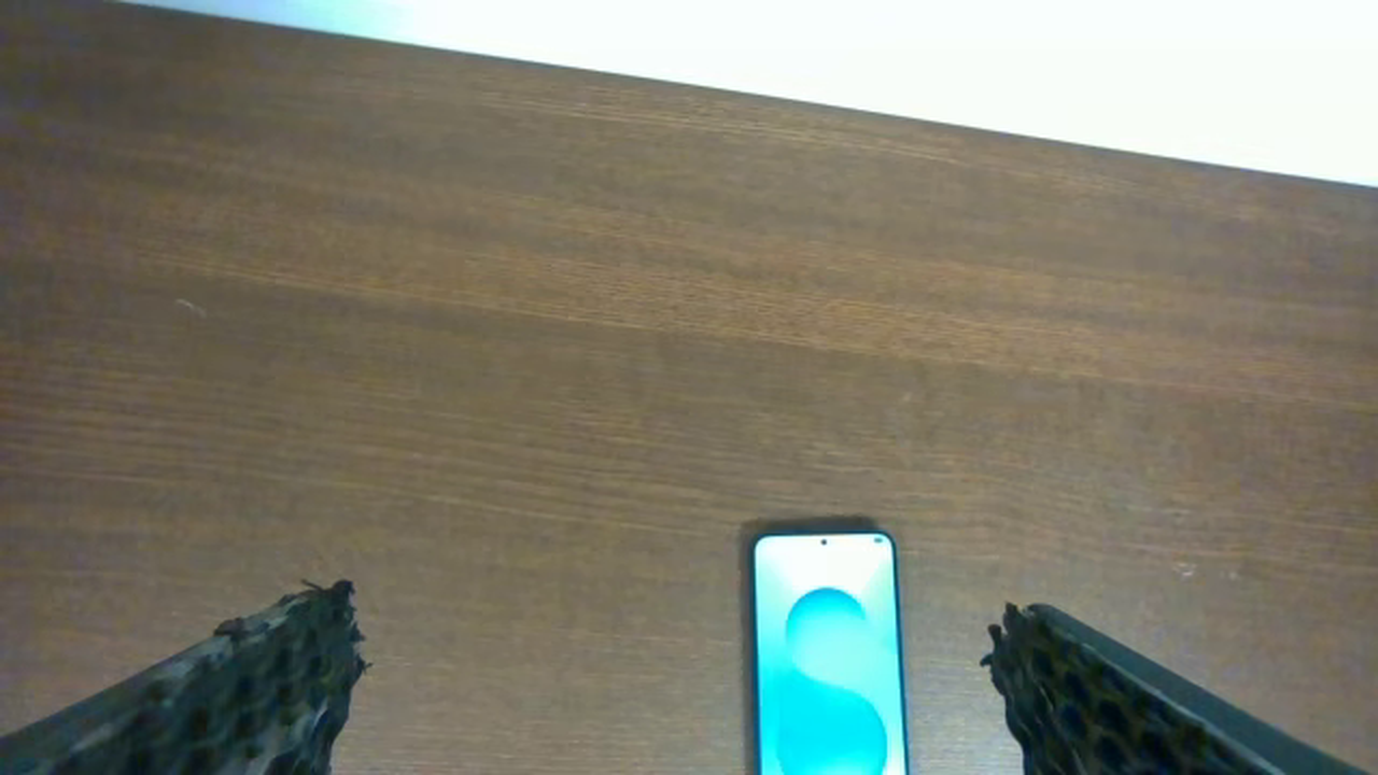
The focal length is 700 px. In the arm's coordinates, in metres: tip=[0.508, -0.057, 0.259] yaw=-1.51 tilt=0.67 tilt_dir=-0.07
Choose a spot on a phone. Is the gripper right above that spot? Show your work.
Phone: at (825, 580)
Going straight down, the gripper lands at: (633, 564)
Gap right in the picture ≈ 0.098 m
Gap up in the picture ≈ -0.007 m
Picture right, in the arm's axes = (cos(yaw), sin(yaw)) = (cos(-1.51), sin(-1.51)) = (0.061, -0.998)
Picture up, in the arm's axes = (-sin(yaw), cos(yaw)) = (0.998, 0.061)
Move = gap right × picture right + gap up × picture up = 0.098 × (0.061, -0.998) + (-0.007) × (0.998, 0.061) = (-0.001, -0.098) m
New position = tip + move = (0.508, -0.057) + (-0.001, -0.098) = (0.507, -0.155) m
Length of the move = √((-0.001)² + (-0.098)²) = 0.098 m
Lined up (within 0.02 m)? 0.098 ≥ 0.02, so no
